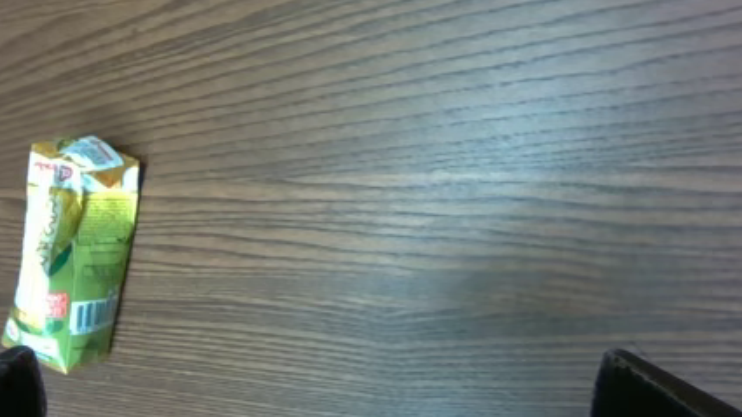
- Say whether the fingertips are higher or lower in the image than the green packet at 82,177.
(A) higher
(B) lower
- B
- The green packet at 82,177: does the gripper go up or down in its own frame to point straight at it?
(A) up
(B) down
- B
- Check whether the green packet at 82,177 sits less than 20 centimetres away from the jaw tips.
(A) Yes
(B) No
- B
